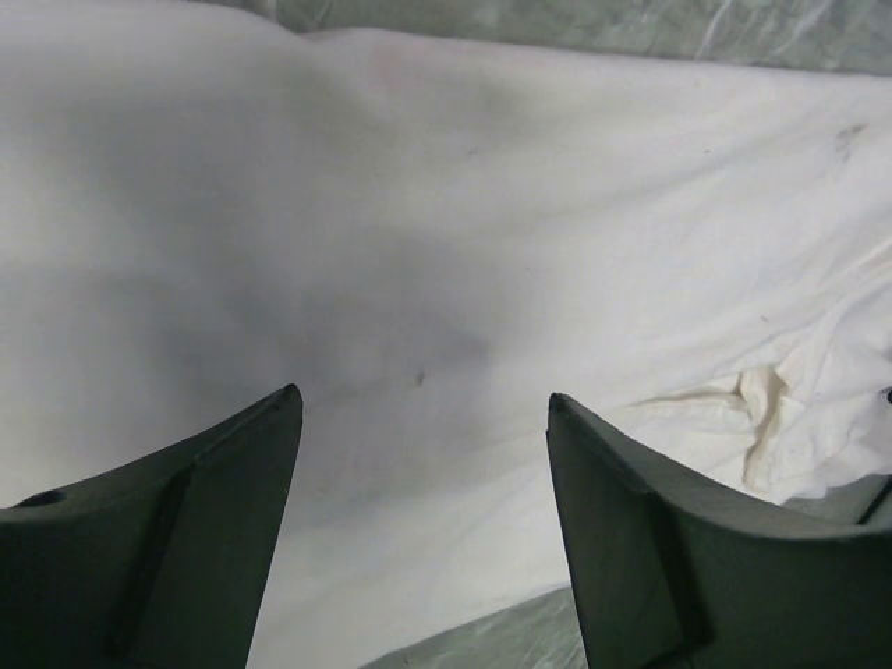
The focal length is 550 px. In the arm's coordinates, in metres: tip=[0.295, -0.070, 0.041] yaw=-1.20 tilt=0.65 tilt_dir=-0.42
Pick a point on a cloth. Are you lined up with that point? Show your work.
Cloth: pixel (432, 233)
Spot straight below the gripper: (379, 355)
Gap right in the image ≈ 0.019 m
Gap up in the image ≈ 0.038 m
Image right, in the arm's axes = (cos(yaw), sin(yaw)) = (cos(-1.20), sin(-1.20)) = (0.362, -0.932)
Image up, in the arm's axes = (-sin(yaw), cos(yaw)) = (0.932, 0.362)
Move = gap right × image right + gap up × image up = 0.019 × (0.362, -0.932) + 0.038 × (0.932, 0.362) = (0.042, -0.004) m
New position = tip + move = (0.295, -0.070) + (0.042, -0.004) = (0.337, -0.074) m
Length of the move = √(0.042² + (-0.004)²) = 0.042 m
Lined up (within 0.02 m)? 0.042 ≥ 0.02, so no
